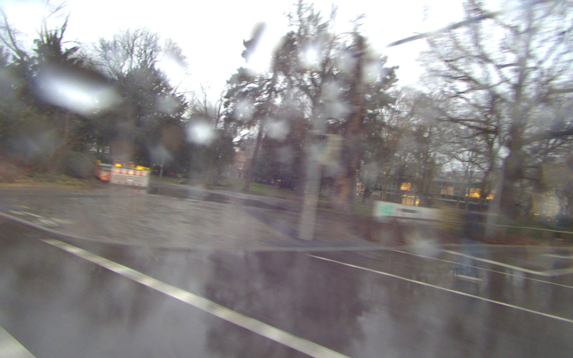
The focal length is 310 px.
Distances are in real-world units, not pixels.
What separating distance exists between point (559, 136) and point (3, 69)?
114 ft

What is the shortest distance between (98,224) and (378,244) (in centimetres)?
836

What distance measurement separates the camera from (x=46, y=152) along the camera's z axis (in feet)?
54.9

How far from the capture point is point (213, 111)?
105ft

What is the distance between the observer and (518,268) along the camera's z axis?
9371 mm

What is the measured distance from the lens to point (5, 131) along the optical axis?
14.0 m

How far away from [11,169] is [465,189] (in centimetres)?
7729

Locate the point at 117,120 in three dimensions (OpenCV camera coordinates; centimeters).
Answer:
(-2040, -680, 3767)

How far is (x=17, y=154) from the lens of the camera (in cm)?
1511

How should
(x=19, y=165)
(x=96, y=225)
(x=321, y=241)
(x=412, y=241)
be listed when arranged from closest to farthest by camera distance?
(x=96, y=225)
(x=321, y=241)
(x=412, y=241)
(x=19, y=165)

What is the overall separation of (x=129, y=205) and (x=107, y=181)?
31.8ft

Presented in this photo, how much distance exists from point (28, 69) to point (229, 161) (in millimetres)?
29317

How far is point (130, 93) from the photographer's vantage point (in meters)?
38.6

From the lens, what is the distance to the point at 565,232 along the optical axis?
74.9 ft

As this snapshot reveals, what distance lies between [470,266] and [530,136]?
1993cm

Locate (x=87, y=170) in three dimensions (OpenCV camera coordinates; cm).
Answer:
(-1067, -44, 1660)

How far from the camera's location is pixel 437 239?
39.7 feet

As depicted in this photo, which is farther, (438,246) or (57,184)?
(57,184)

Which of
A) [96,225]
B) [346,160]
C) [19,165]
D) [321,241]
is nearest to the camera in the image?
[96,225]

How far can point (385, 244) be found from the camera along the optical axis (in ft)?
34.1

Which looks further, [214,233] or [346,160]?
[346,160]

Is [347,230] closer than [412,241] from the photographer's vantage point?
No

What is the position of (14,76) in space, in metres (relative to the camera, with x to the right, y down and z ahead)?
(-16.34, -5.88, 18.65)
